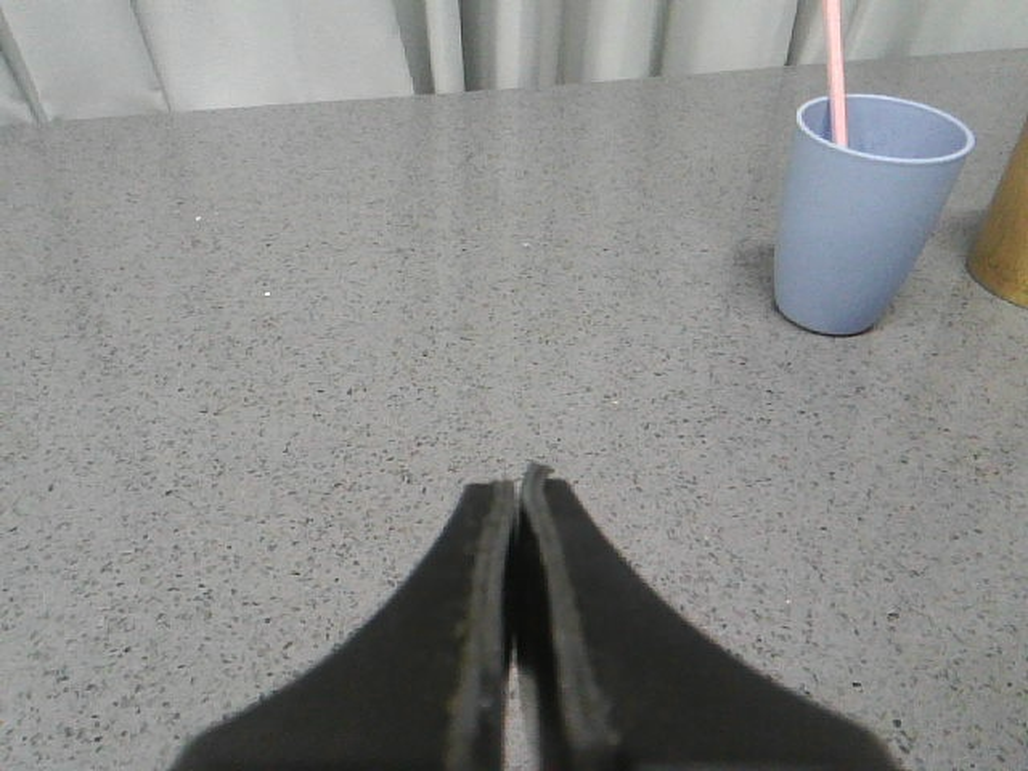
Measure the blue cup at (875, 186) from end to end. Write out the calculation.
Actual span ≈ 11.8 cm
Endpoints: (850, 333), (891, 97)
Apparent span = √((891 - 850)² + (333 - 97)²) = 240 px
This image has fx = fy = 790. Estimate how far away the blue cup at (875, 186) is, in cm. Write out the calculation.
Distance from the camera = focal length × actual span / apparent span = 790 × 11.8 / 240 = 38.8 cm
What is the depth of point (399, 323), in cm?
41.8
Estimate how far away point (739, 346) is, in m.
0.41
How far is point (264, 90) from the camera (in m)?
0.64
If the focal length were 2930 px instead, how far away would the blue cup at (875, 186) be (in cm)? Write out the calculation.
Distance from the camera = focal length × actual span / apparent span = 2930 × 11.8 / 240 = 144.1 cm
